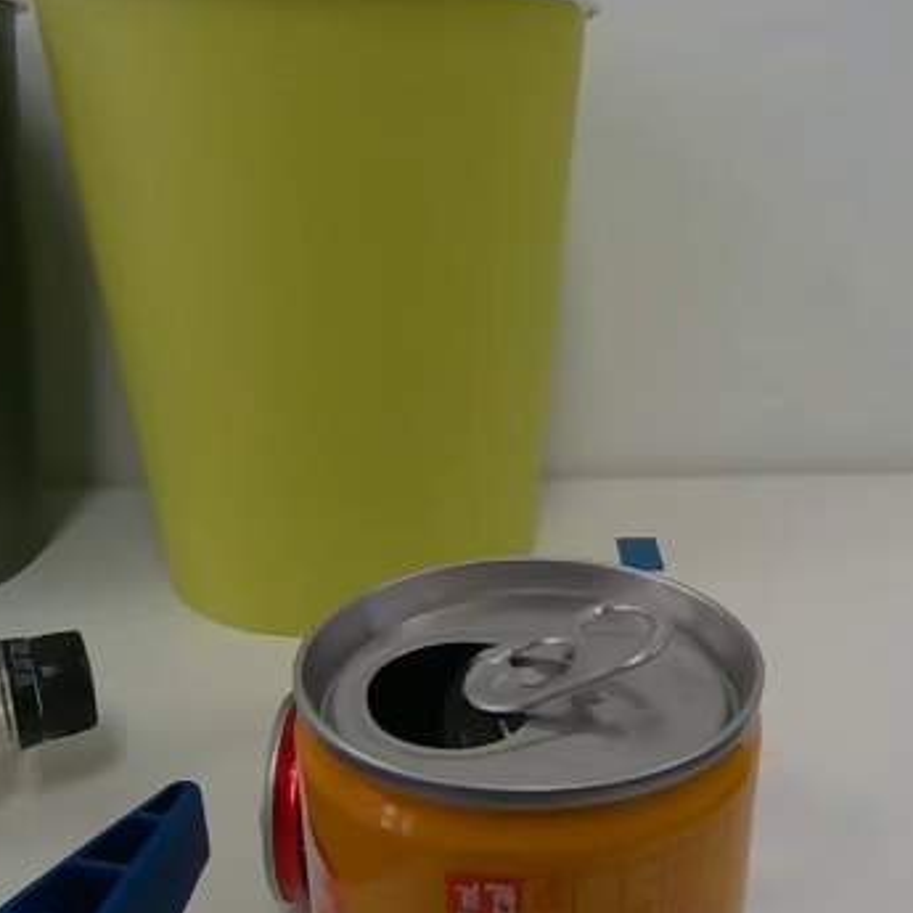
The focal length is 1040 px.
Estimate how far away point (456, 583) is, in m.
0.136
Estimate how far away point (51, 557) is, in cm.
46.1
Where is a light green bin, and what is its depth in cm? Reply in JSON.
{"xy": [316, 289], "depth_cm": 34.2}
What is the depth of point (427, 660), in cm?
12.4
